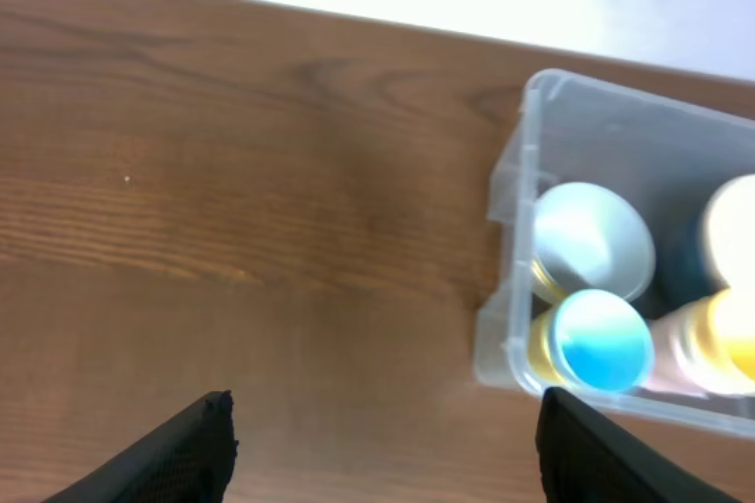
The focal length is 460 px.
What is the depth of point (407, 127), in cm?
52.1
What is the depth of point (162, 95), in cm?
49.0
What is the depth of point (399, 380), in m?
0.41
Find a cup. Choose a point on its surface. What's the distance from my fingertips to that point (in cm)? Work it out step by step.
Where the fingertips would meet: at (371, 413), depth ≈ 9.5 cm
Cup: at (589, 336), depth ≈ 35.0 cm
Ahead = object depth − fingertip depth = 35.0 − 9.5 = 25.5 cm
Right of the fingertips ≈ 16.6 cm
Down from the fingertips ≈ 3.1 cm
Distance = √(ahead² + right² + down²) = √(25.5² + 16.6² + 3.1²) = 30.6 cm
